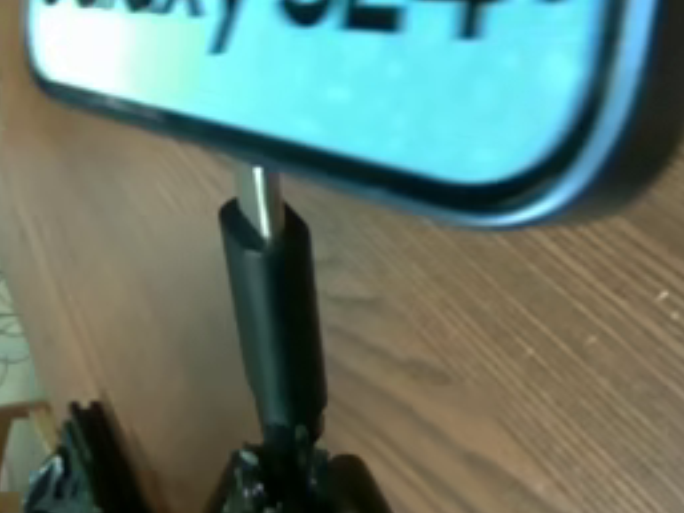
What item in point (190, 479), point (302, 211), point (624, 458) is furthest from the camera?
point (190, 479)

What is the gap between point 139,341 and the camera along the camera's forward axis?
0.508m

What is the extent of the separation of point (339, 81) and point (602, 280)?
22.8 cm

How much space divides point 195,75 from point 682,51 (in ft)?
0.107

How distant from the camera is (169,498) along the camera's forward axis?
469mm

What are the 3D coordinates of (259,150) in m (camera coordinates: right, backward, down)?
(-0.005, -0.053, -0.007)

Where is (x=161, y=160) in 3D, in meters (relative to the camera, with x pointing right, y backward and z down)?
(-0.106, -0.502, -0.057)

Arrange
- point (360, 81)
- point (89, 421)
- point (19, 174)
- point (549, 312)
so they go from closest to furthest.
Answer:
1. point (360, 81)
2. point (549, 312)
3. point (89, 421)
4. point (19, 174)

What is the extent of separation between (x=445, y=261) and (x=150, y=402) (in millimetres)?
246

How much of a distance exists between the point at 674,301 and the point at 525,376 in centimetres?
5.8

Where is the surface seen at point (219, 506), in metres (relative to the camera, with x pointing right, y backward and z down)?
(-0.011, -0.079, 0.022)

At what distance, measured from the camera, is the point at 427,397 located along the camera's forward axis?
0.316 m

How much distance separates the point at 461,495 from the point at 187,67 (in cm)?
26.5

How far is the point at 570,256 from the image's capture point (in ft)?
0.884

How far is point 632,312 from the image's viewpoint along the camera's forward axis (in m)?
0.253

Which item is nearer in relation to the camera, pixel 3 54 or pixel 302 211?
pixel 302 211

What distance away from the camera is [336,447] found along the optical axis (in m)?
0.355

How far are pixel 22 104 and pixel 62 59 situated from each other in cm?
70.7

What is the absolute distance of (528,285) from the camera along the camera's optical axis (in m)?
0.282

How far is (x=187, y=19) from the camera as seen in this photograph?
0.059 m

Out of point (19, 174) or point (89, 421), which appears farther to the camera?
point (19, 174)

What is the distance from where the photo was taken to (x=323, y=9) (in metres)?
0.048

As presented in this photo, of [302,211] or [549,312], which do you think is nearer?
[549,312]
